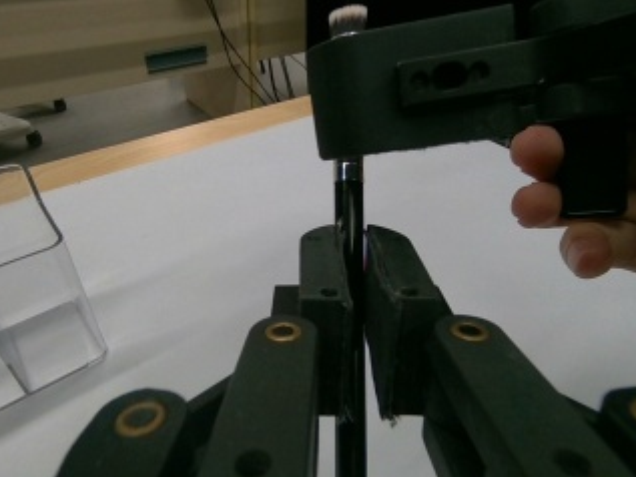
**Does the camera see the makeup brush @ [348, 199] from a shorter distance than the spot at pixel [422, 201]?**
yes

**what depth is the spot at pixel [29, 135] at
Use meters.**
I'd say 1.65 m.

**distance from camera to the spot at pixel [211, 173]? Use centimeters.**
Looks like 41 cm.

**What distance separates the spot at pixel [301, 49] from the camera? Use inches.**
That's 67 in.

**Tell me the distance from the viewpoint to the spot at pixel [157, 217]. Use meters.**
Estimated at 0.35 m.

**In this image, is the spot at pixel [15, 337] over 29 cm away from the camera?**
no

